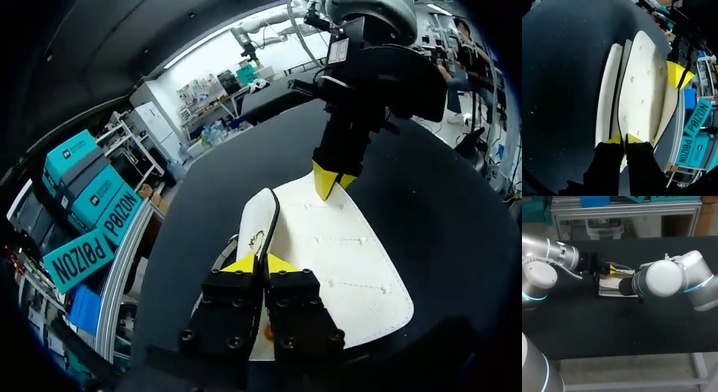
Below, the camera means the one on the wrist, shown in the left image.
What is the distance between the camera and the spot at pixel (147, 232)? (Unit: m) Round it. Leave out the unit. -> 0.91
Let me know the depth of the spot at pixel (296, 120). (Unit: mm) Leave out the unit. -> 521
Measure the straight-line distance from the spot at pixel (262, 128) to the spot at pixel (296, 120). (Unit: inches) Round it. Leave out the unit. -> 6
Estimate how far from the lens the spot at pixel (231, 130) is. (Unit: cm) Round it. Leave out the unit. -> 400
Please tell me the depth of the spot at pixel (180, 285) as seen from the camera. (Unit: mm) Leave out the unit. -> 254
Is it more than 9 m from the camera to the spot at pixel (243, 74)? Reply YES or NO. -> NO
